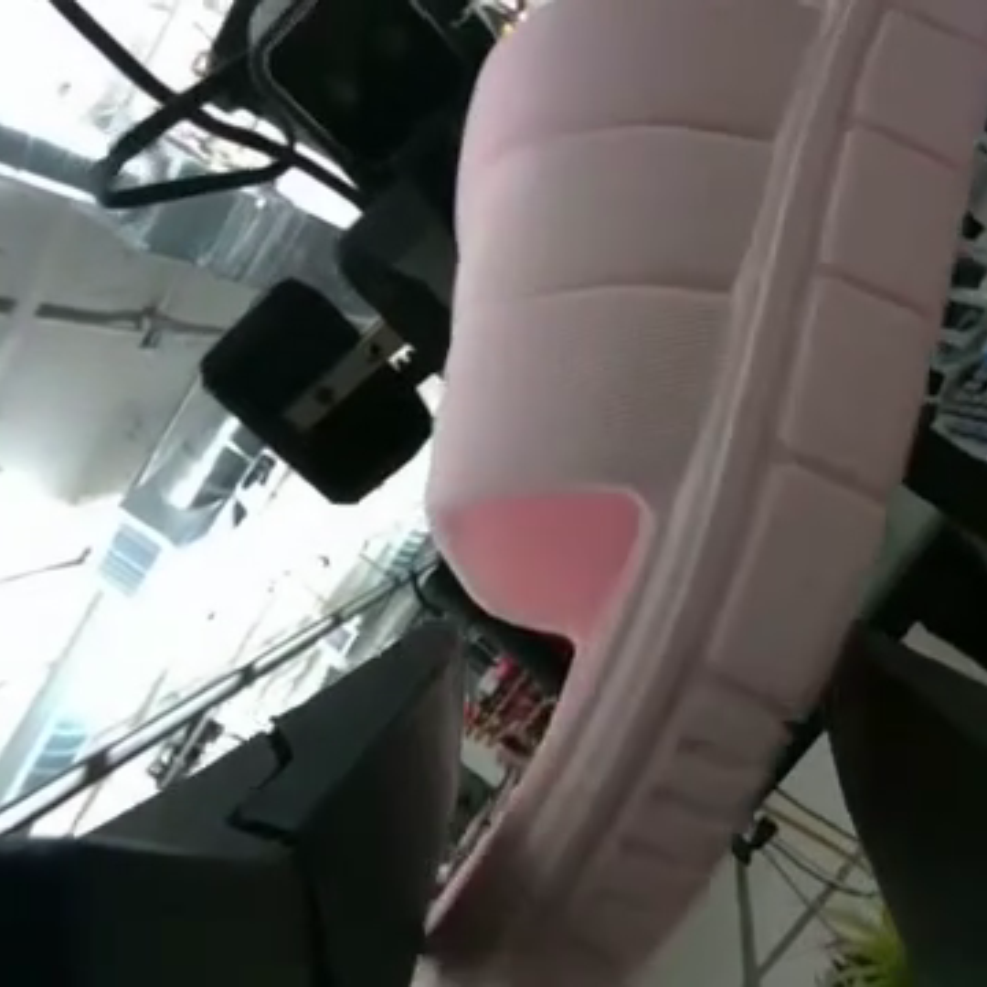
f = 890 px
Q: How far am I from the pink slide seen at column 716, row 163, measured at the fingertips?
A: 5.7cm
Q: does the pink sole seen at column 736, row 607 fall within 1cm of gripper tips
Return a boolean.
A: false
